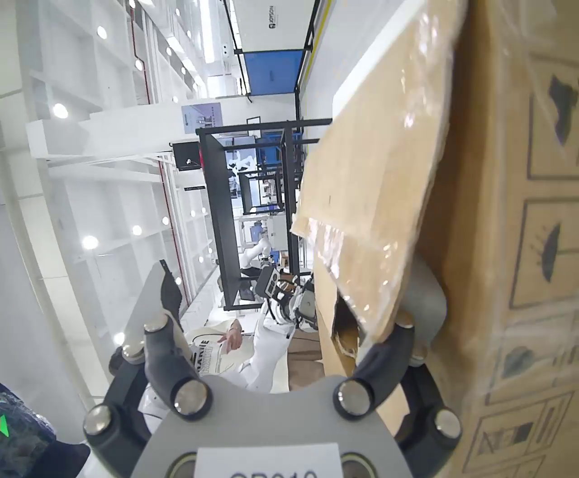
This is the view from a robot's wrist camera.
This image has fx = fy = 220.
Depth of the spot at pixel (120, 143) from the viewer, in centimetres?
337.3 centimetres.
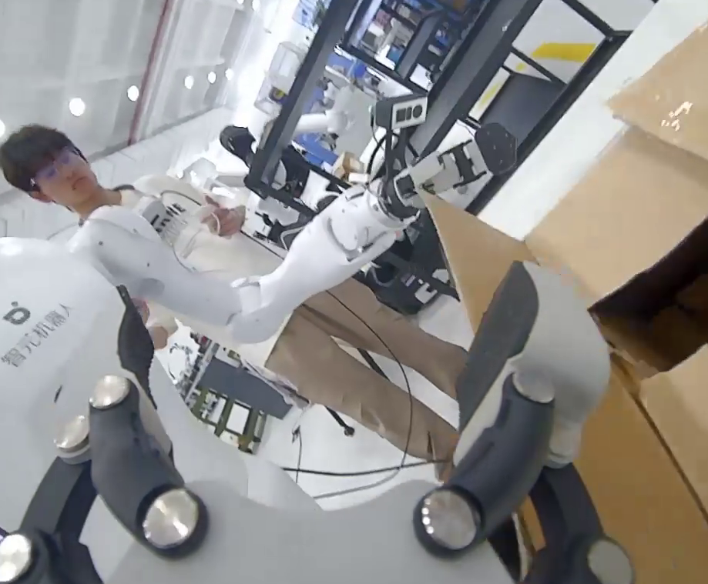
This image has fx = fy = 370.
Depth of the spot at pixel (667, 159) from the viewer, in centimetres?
25.3 centimetres.
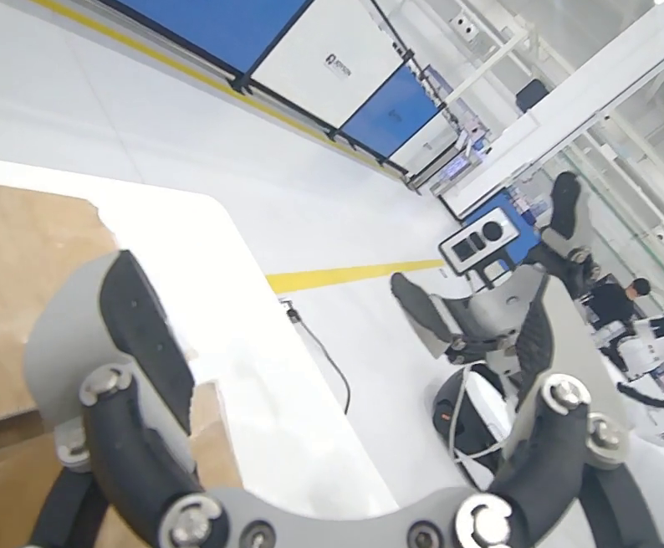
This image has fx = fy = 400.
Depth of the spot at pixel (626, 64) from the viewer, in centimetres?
402.2 centimetres.
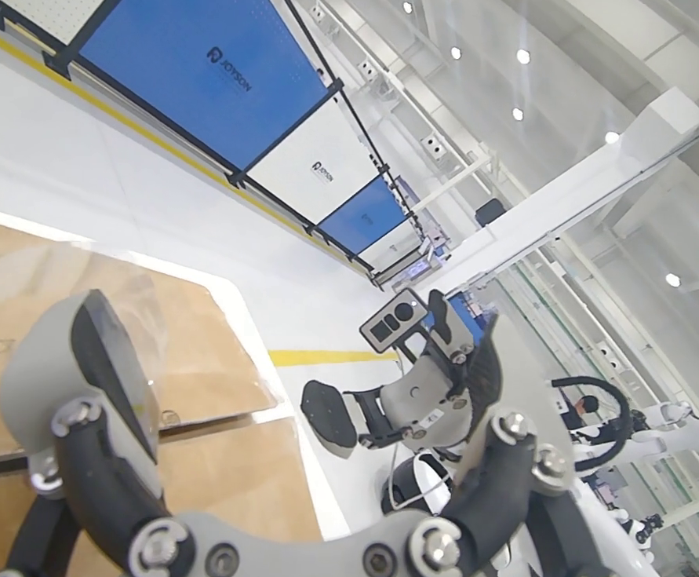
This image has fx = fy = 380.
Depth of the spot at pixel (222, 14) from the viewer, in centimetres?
194.8 centimetres.
